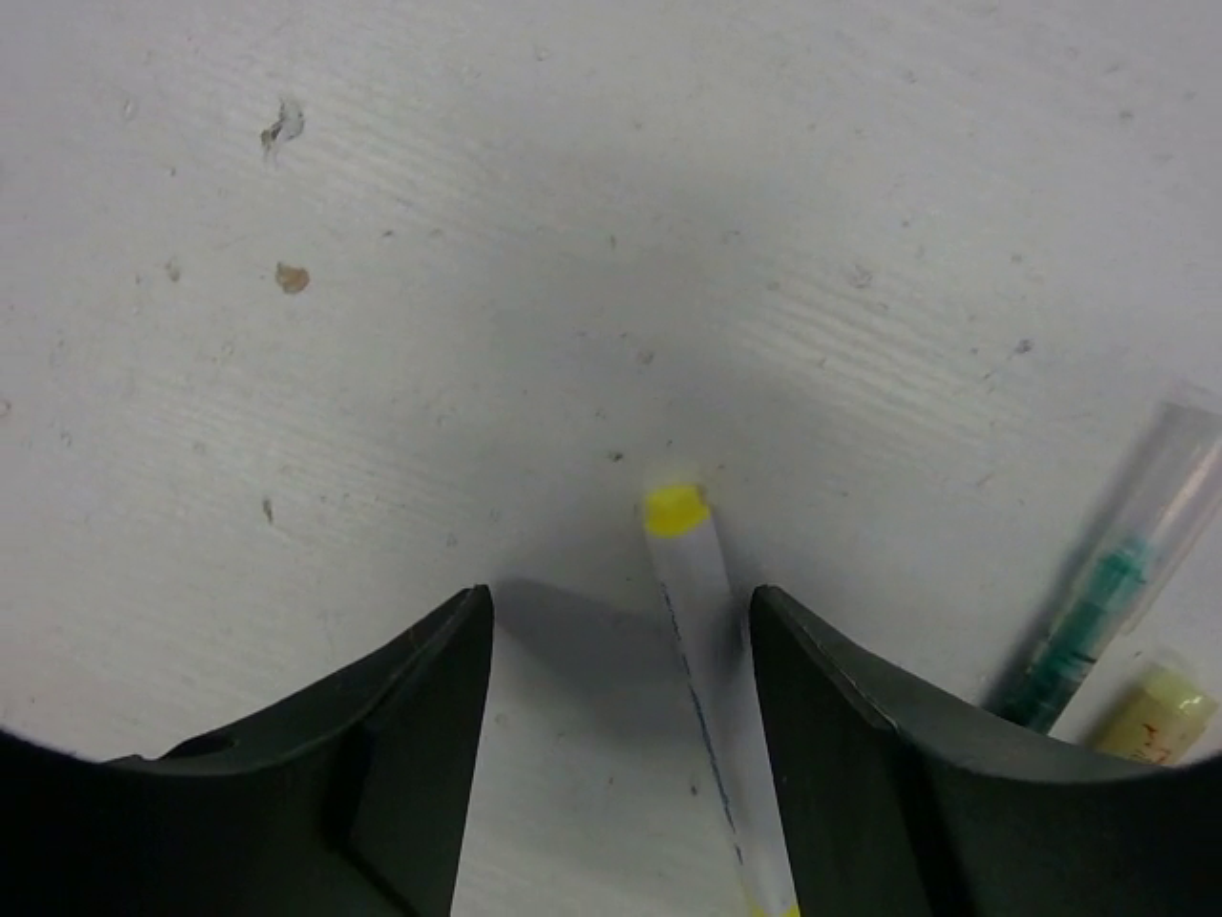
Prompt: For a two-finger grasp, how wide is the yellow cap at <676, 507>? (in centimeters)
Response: 1.2 cm.

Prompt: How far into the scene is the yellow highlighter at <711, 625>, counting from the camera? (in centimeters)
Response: 15.2 cm.

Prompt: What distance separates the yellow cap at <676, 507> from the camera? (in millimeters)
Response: 148 mm.

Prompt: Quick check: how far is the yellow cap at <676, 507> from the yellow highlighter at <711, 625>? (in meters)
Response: 0.026 m.

